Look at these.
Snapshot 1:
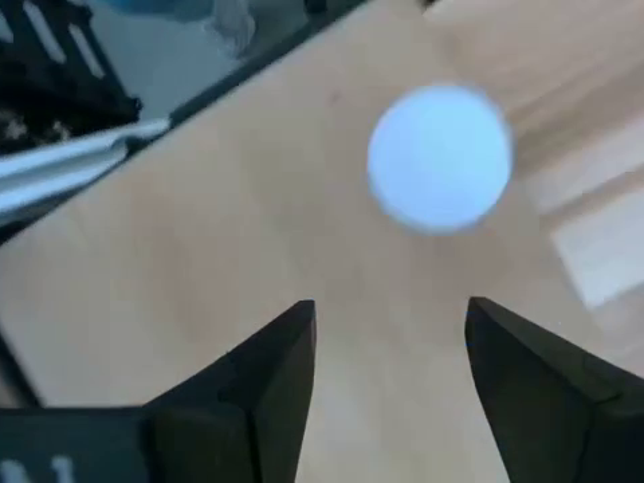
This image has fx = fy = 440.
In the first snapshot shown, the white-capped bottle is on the right.
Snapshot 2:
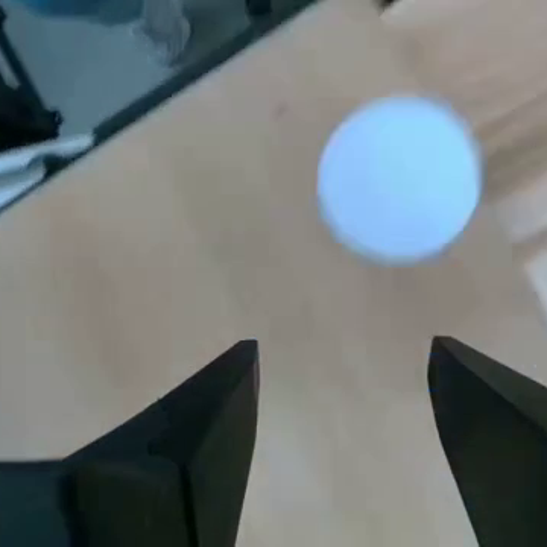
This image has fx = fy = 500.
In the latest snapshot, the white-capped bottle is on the right.
